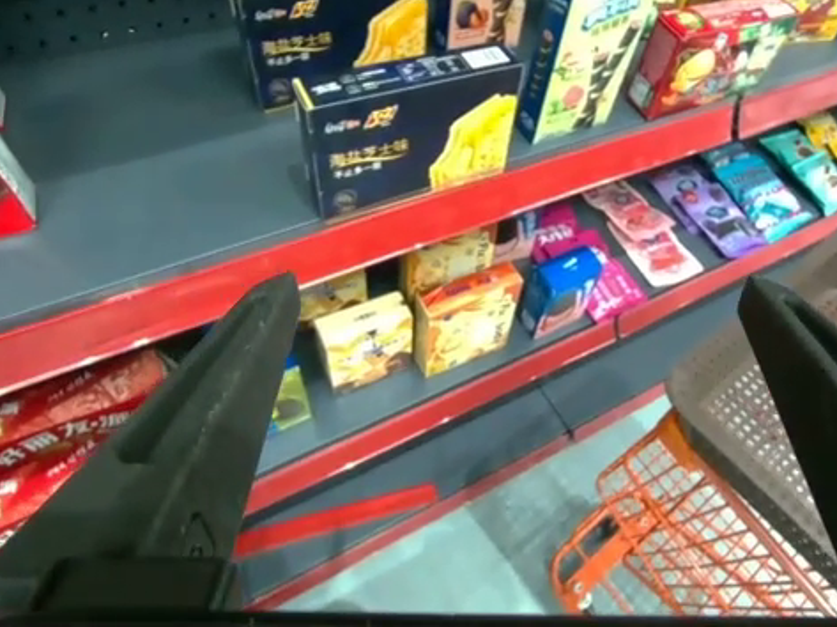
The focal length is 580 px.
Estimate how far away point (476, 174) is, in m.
0.470
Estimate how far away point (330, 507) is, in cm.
104.5
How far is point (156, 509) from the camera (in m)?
0.070
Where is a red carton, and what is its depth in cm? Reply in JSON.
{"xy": [719, 39], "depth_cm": 50.4}
